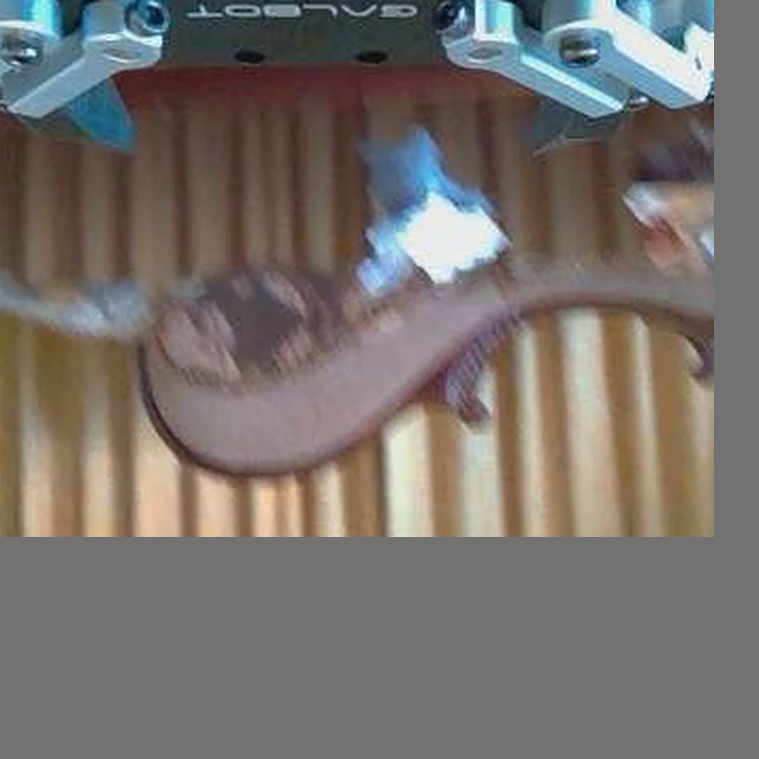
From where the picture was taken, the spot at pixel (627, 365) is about 248.9 cm away.
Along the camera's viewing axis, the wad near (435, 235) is 60.0 cm out.
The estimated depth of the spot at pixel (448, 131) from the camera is 45.8 cm.
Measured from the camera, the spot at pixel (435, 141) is 47.5 cm away.
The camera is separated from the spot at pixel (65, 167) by 49.4 cm.
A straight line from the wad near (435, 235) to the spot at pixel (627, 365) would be 206.1 cm long.
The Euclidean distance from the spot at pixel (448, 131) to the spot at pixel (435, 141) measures 1.8 cm.
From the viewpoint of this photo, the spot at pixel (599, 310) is 199.8 cm away.
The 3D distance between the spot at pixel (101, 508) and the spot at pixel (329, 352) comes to 121.2 cm.
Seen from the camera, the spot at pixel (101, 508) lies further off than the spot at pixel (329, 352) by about 78.0 cm.
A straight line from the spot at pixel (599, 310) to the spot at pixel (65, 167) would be 169.1 cm long.
